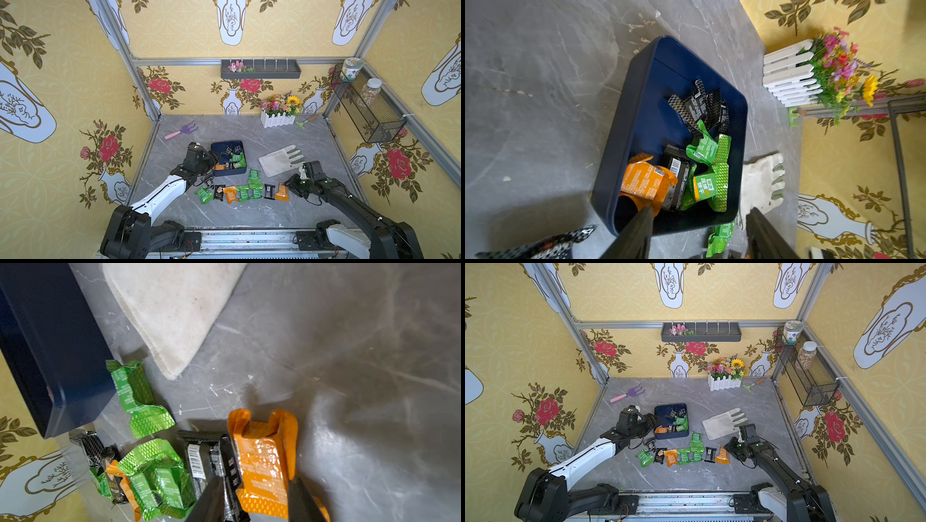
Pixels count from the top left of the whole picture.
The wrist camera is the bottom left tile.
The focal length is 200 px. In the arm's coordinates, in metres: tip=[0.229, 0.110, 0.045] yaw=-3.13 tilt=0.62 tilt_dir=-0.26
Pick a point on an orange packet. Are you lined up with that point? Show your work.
Orange packet: pixel (263, 465)
Spot straight below the gripper: (275, 458)
Error right in the image ≈ -0.007 m
Error up in the image ≈ -0.009 m
Image right, in the arm's axes = (cos(yaw), sin(yaw)) = (cos(-3.13), sin(-3.13)) = (-1.000, -0.012)
Image up, in the arm's axes = (-sin(yaw), cos(yaw)) = (0.012, -1.000)
Move = error right * image right + error up * image up = -0.007 * (-1.000, -0.012) + (-0.009) * (0.012, -1.000) = (0.007, 0.009) m
Goal = tip + move = (0.229, 0.110) + (0.007, 0.009) = (0.236, 0.119) m
Length of the move = sqrt(0.007^2 + 0.009^2) = 0.011 m
Lined up (within 0.02 m)? 0.011 < 0.02, so yes
